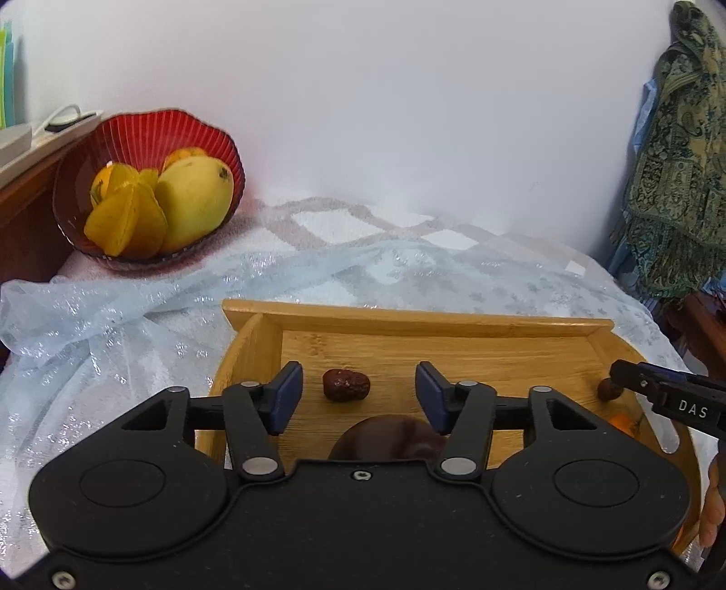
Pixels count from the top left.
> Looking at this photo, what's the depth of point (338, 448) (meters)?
0.140 meters
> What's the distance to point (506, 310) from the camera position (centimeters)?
32.4 centimeters
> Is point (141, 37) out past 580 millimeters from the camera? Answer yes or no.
no
